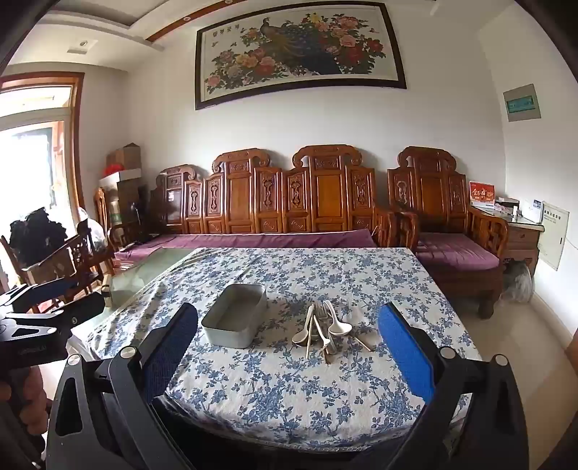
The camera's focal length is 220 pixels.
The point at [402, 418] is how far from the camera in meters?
0.249 m
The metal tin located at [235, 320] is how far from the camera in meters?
0.563 m
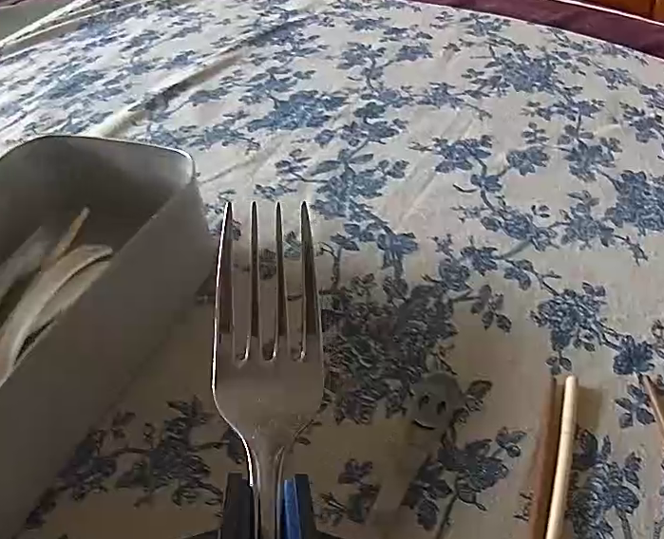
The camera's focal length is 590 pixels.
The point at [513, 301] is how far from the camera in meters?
0.252 m
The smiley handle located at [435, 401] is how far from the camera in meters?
0.212 m
